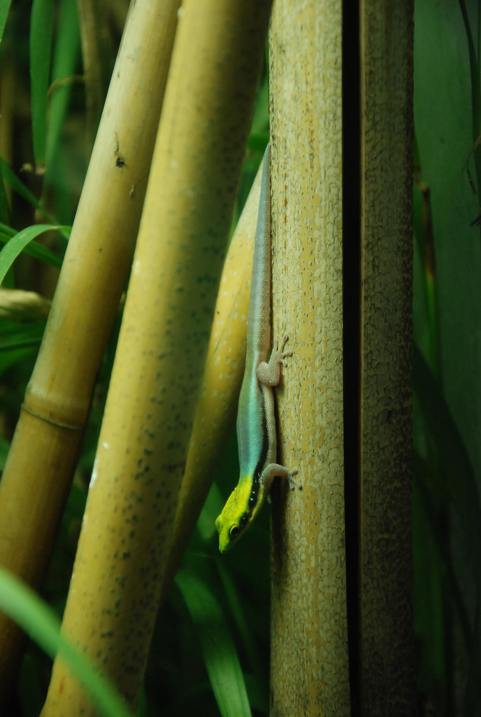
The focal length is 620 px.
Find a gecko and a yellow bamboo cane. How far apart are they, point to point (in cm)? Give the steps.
Gecko: at (256, 393), depth: about 14.6 cm
Yellow bamboo cane: at (217, 383), depth: about 12.7 cm
Difference across the image: about 0.9 cm
Depth difference = 14.6 - 12.7 = 1.9 cm
Straight-line distance = sqrt(difference across the image^2 + depth difference^2) = sqrt(0.9^2 + 1.9^2) = 2.1 cm
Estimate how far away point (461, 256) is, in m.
0.17
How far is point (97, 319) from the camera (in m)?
0.11
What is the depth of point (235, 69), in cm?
7.6
